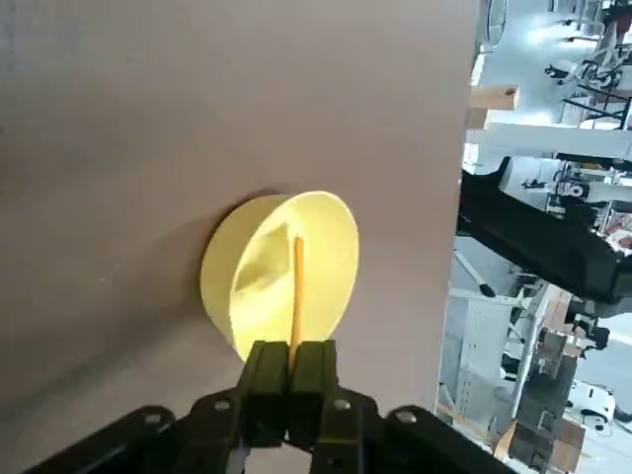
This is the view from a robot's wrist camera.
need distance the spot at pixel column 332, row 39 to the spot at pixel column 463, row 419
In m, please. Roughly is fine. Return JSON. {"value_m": 2.97}
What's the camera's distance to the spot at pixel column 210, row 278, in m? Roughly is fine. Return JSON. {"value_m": 0.22}
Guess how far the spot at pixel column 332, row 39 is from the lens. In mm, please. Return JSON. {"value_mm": 272}
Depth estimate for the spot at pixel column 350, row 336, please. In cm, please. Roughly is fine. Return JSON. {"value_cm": 40}
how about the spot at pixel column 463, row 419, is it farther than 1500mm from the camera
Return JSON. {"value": true}
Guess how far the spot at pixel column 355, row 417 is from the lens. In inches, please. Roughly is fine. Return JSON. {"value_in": 4}
